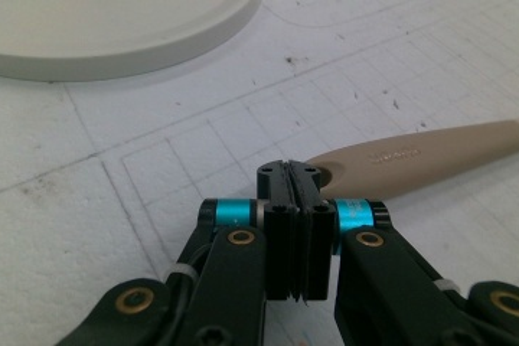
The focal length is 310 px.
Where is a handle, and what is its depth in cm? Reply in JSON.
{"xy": [375, 169], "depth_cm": 10.4}
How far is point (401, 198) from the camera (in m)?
0.130
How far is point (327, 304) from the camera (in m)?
0.098
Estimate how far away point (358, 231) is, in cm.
7.3
